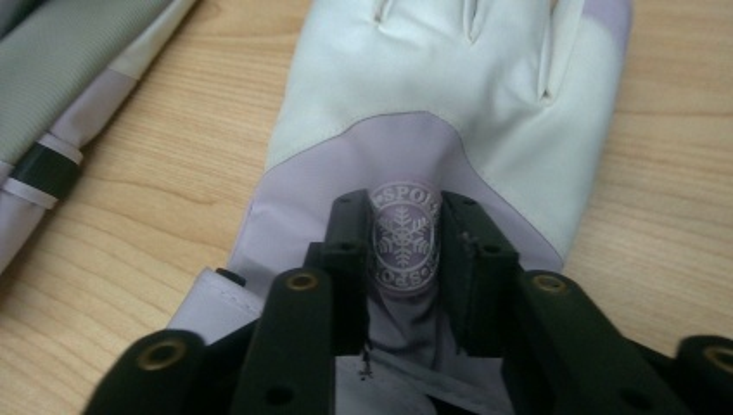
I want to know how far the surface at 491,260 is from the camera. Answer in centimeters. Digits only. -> 7.3
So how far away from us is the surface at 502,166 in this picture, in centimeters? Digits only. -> 12.5
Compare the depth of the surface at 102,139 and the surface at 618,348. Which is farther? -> surface at 102,139
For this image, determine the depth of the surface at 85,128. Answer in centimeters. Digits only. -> 15.5
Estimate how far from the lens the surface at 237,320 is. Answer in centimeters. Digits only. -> 9.7
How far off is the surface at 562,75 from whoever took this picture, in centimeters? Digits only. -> 14.1
